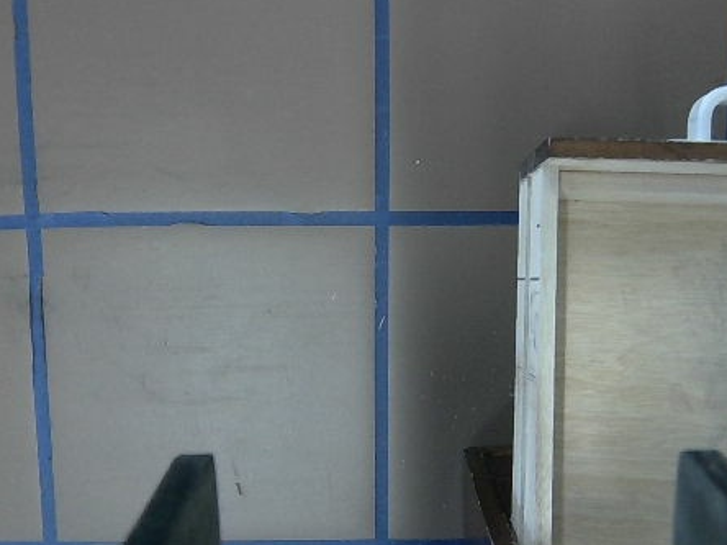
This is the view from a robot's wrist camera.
### Between point (x=714, y=511) and point (x=159, y=28), what's closest to the camera?
point (x=714, y=511)

### From this vantage point, how far off is point (x=131, y=436) (inches)? Roughly is fine.
22

### what is distance between point (x=434, y=161) and point (x=460, y=457)
I need it in inches. Roughly is fine.
8

### What's the camera depth reading for point (x=82, y=82) (inches)? Roughly is fine.
21

### What is the depth value of point (x=460, y=457) (inches)? Roughly is fine.
21

### Work out how far point (x=135, y=409) is from the camera's viewpoint. I need it in inches. Roughly is fine.
22

